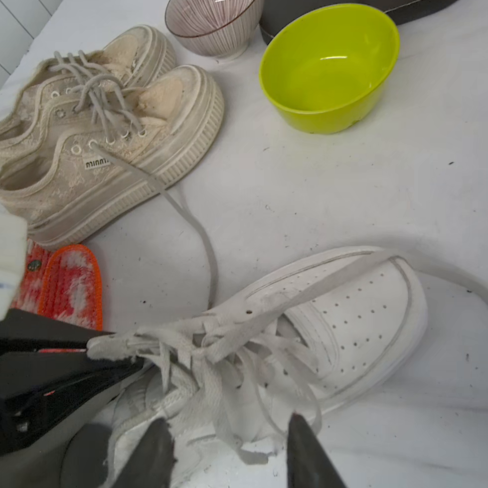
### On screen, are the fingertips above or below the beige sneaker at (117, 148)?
below

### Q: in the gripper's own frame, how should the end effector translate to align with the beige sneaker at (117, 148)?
left by 108 mm; up by 21 mm

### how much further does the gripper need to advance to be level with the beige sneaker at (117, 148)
roughly 268 mm

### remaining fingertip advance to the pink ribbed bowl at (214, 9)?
roughly 421 mm

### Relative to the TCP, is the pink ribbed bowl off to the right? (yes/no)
no

